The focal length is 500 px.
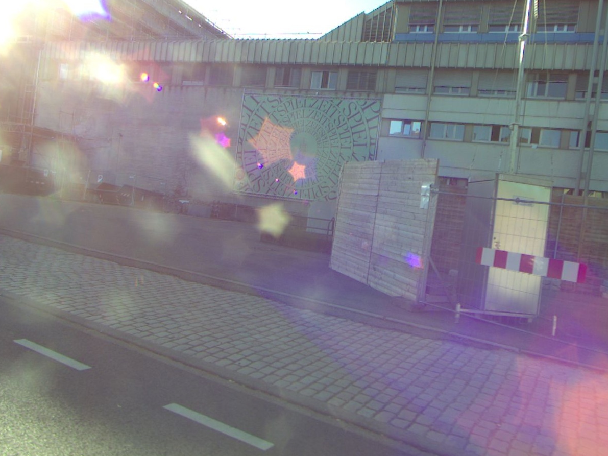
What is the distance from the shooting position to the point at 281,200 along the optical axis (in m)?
32.1

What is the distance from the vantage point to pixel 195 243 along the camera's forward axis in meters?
14.3

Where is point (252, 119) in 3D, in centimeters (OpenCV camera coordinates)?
(-327, -679, 3293)

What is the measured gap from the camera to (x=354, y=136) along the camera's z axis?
98.8ft

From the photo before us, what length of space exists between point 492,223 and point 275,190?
2490cm

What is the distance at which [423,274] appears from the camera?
8.42 m

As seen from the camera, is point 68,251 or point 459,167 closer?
point 68,251

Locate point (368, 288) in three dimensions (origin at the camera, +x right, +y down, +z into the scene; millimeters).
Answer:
(1297, 1149, 9912)

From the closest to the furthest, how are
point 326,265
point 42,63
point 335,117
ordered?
1. point 326,265
2. point 335,117
3. point 42,63

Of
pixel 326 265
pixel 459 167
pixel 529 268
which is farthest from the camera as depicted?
pixel 459 167

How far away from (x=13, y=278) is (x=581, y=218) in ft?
43.1

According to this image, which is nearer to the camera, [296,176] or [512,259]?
[512,259]

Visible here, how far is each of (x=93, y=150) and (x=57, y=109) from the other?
482cm

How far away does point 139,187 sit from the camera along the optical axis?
3289 cm

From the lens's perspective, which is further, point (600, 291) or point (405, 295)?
point (600, 291)

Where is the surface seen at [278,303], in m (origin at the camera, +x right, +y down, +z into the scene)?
(-0.39, 1.15, 8.02)

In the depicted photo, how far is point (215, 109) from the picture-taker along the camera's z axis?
112ft

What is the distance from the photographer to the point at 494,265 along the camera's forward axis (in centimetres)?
736

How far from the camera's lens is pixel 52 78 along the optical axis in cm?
4037

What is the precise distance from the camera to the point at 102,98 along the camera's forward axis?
1496 inches

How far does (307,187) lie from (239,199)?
4.88 metres

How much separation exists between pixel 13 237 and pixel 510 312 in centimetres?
1114

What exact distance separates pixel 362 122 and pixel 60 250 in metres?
21.8
